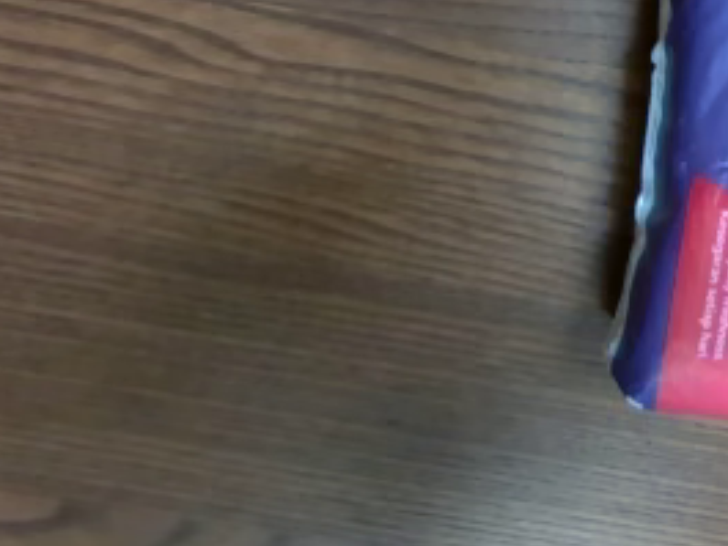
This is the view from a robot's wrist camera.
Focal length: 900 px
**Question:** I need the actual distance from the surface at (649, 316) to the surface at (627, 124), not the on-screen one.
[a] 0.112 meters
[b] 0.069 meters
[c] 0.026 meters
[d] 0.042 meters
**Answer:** b

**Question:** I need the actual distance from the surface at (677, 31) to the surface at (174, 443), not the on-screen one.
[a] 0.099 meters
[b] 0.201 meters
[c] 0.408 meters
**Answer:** b

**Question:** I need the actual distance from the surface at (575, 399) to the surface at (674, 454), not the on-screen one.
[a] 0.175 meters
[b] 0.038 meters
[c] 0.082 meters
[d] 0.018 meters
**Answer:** b

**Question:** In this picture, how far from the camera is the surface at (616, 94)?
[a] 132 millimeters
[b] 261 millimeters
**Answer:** b

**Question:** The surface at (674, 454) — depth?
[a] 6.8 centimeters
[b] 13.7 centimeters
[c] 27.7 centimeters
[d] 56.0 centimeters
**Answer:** c

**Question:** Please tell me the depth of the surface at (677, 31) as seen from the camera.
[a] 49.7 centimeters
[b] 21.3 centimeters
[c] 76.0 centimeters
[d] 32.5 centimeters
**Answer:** b

